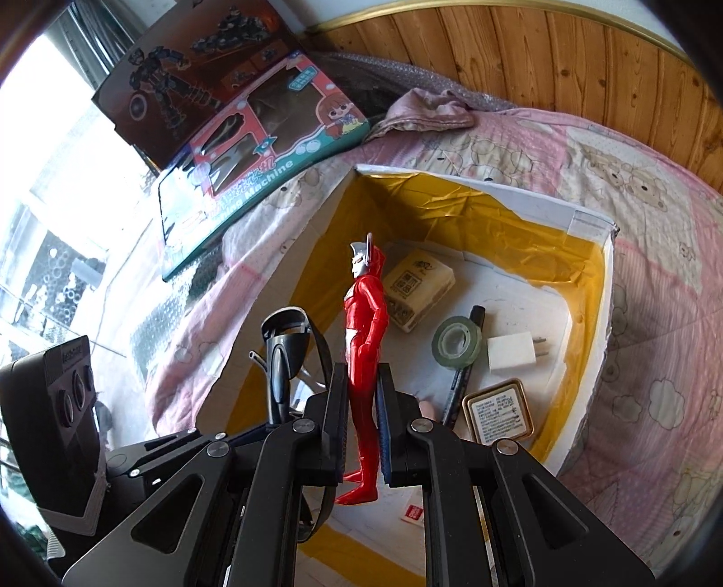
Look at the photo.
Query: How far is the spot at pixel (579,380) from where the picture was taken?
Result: 11.9 centimetres
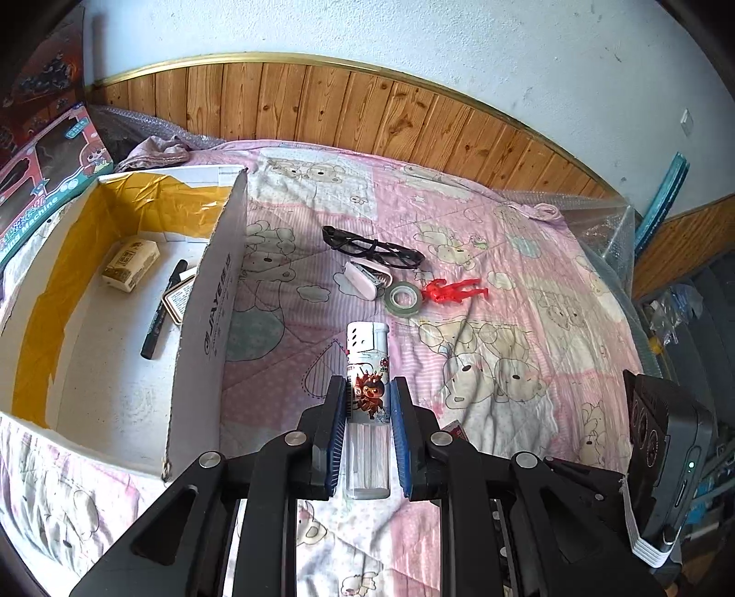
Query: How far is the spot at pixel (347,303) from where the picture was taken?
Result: 34.1 centimetres
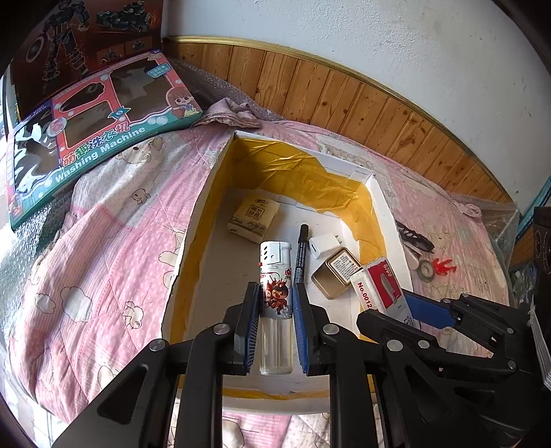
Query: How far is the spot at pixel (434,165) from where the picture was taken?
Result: 58.2 centimetres
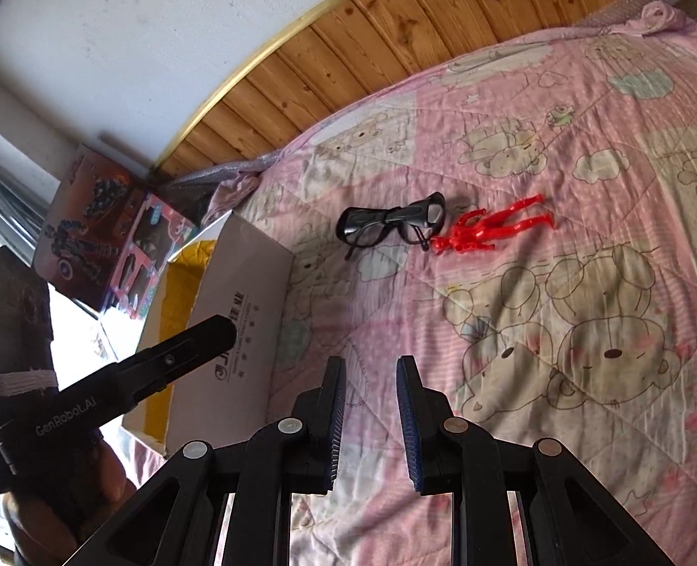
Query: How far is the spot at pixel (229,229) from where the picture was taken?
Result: 36.9 centimetres
